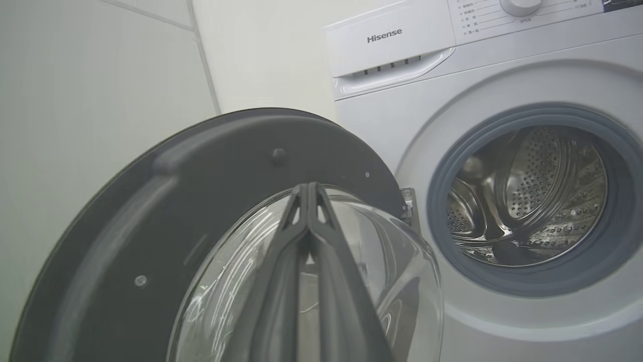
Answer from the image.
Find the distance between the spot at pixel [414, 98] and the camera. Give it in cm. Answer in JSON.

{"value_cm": 40.8}

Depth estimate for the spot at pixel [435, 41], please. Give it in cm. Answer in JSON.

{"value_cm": 38.9}

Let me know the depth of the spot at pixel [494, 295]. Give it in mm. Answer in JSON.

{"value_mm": 443}

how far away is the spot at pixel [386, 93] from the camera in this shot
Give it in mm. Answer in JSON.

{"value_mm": 421}

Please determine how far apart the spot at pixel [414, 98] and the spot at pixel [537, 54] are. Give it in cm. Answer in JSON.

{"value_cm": 17.9}

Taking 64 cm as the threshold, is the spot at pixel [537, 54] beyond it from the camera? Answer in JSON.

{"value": false}

